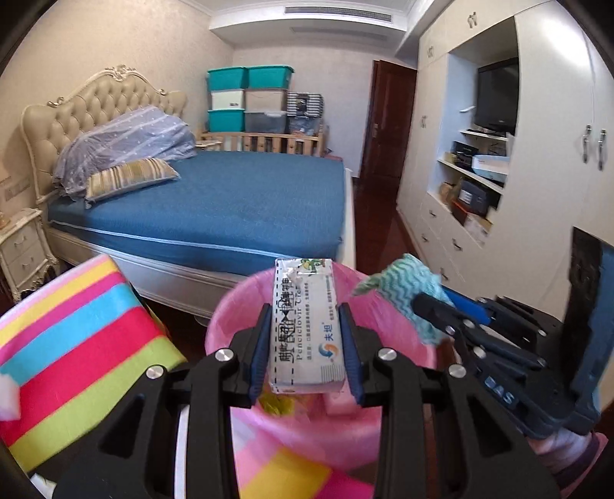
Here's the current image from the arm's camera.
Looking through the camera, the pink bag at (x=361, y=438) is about 12.7cm away.
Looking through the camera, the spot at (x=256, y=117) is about 268.4cm away.
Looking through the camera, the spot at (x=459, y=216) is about 116.4cm away.
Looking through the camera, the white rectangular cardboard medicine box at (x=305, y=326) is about 10.8cm away.
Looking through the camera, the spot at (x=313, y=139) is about 270.3cm away.
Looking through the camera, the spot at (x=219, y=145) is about 283.3cm away.
